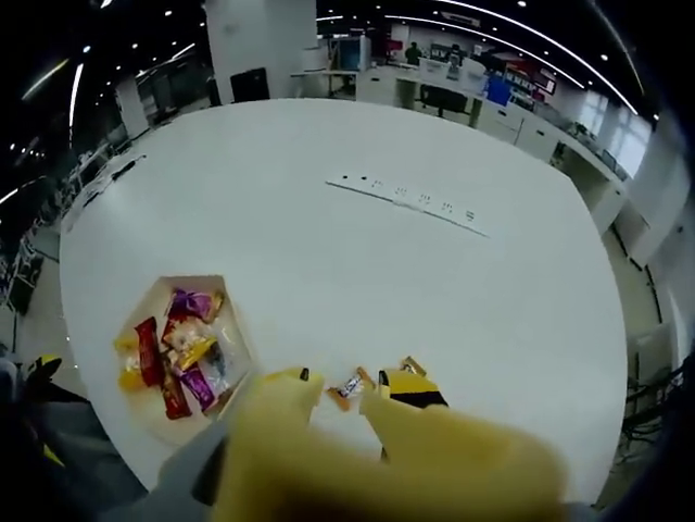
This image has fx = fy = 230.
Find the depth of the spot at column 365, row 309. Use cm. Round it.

25

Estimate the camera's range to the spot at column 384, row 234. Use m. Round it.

0.31

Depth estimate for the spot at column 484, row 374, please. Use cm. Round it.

20

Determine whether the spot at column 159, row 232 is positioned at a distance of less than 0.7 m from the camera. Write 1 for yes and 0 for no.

1

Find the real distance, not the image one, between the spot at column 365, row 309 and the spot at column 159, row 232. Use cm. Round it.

41

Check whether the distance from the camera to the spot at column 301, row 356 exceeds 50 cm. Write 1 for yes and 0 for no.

0

